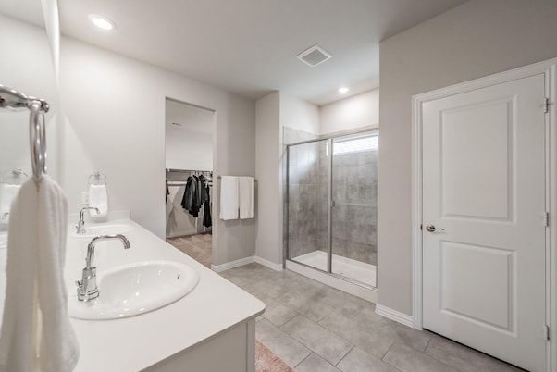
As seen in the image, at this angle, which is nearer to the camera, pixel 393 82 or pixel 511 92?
pixel 511 92

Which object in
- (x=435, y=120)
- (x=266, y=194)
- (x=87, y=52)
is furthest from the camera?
(x=266, y=194)

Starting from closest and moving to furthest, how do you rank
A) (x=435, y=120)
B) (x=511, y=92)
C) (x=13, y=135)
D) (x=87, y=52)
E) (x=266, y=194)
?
(x=13, y=135), (x=511, y=92), (x=435, y=120), (x=87, y=52), (x=266, y=194)

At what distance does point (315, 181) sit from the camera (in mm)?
3453

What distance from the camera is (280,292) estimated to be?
8.33 ft

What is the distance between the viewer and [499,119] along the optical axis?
151 centimetres

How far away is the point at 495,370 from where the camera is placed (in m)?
1.43

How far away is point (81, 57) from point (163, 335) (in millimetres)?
2717

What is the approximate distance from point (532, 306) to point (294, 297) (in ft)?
6.01

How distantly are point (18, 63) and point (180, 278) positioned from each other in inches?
37.5

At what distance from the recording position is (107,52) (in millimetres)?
2337

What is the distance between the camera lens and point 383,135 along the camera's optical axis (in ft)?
6.85

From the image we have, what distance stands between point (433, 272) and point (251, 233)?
95.7 inches

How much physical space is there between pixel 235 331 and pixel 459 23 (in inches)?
97.4

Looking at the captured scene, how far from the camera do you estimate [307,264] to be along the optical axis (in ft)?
10.4

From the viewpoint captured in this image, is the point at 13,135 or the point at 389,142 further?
the point at 389,142

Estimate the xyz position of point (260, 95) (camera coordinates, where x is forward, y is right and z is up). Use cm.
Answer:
(340, -26, 135)

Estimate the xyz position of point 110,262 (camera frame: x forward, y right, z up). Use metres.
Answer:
(1.22, -0.89, -0.41)

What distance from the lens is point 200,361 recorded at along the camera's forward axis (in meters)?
0.66

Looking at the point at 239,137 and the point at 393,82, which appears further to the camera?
the point at 239,137

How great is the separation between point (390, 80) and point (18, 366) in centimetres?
254

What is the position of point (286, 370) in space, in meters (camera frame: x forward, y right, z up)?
(1.46, 0.05, -1.20)

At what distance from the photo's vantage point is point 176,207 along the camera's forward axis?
17.4 ft
